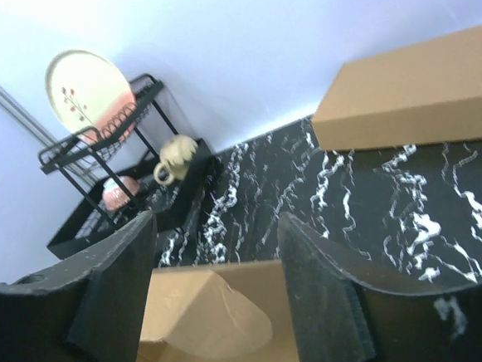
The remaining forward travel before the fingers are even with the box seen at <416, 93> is 301 mm.
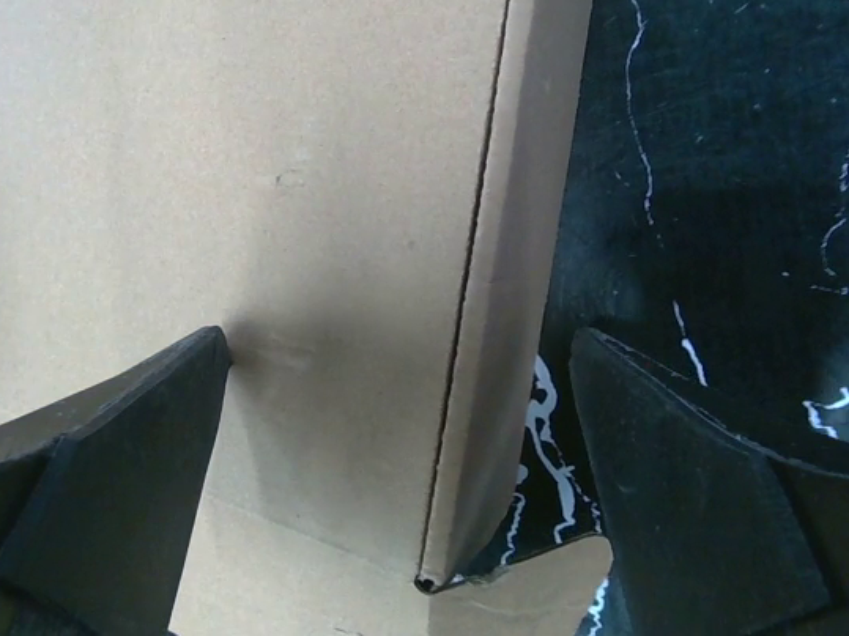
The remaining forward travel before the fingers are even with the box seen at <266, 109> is 41 mm.
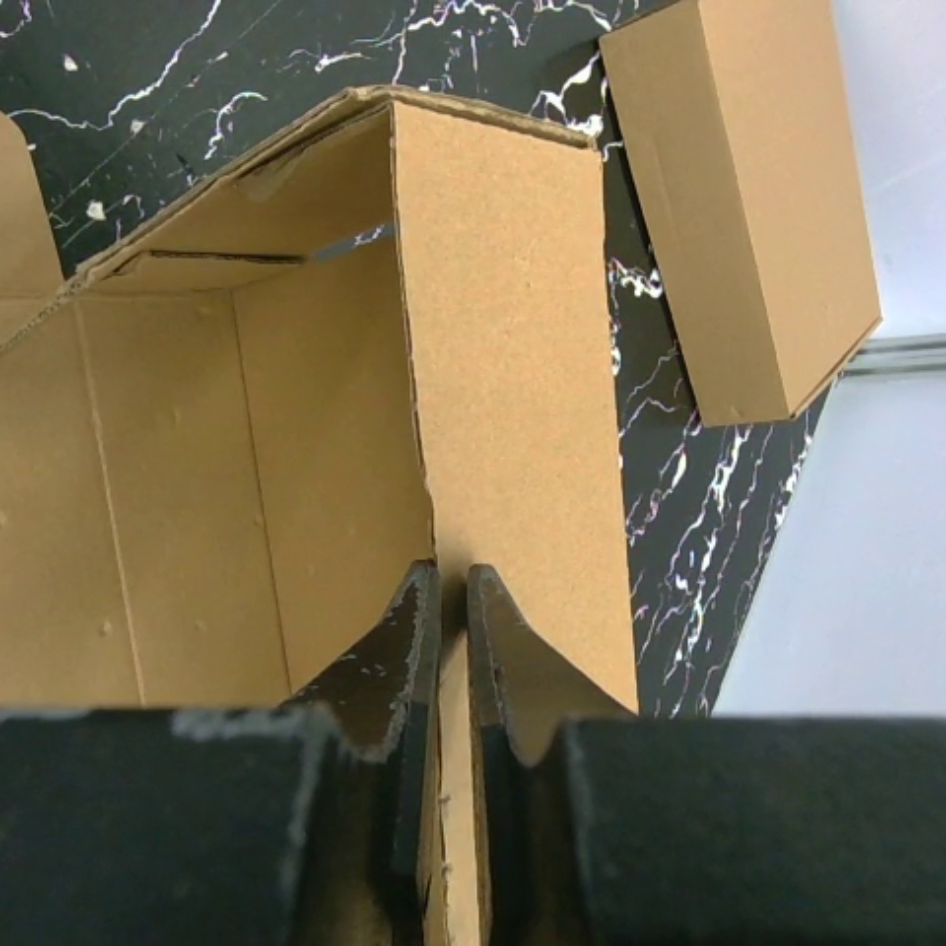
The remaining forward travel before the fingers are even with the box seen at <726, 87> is 369 mm.
